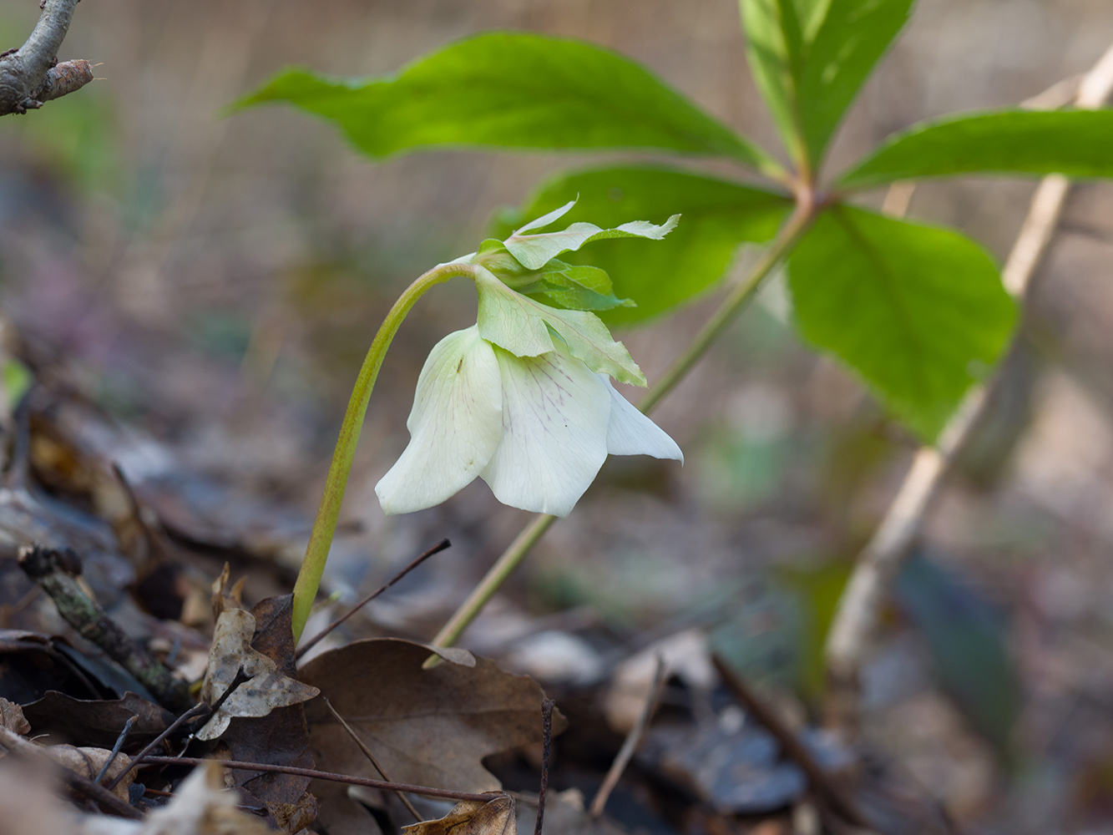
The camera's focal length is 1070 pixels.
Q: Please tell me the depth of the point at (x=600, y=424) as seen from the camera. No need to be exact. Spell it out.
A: Nineteen centimetres.
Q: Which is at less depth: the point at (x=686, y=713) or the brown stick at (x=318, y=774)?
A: The brown stick at (x=318, y=774).
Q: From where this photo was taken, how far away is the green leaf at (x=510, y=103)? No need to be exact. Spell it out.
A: Twenty-eight centimetres.
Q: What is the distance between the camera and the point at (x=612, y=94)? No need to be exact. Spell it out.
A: Twenty-seven centimetres.
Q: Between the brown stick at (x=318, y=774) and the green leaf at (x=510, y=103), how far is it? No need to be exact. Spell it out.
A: Seventeen centimetres.
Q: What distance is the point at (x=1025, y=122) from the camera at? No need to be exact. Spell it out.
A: Twenty-five centimetres.
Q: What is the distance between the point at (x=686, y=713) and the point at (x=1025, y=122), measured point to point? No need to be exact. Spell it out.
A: Twenty-one centimetres.
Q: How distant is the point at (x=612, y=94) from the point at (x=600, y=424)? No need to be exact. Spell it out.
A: Twelve centimetres.
